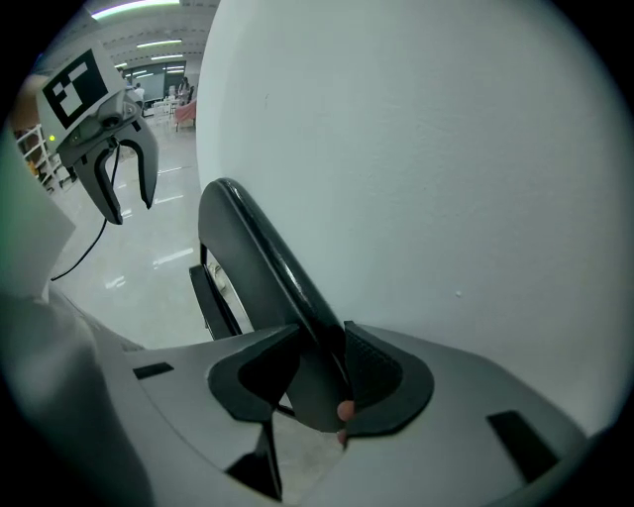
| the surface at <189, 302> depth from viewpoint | 30.1 inches |
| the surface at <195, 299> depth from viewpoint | 31.2 inches |
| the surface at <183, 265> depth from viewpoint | 34.5 inches |
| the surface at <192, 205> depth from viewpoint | 47.7 inches |
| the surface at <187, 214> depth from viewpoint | 44.6 inches |
